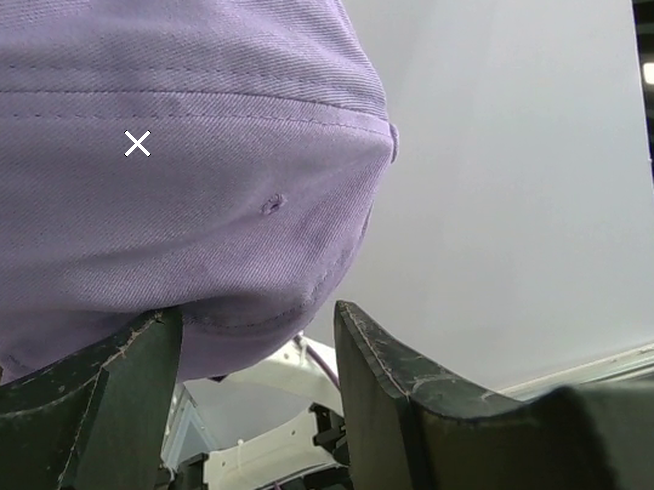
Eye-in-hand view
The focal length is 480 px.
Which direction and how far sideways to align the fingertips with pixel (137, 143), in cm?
2.6 to the left
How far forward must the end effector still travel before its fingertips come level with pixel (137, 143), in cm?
0.8
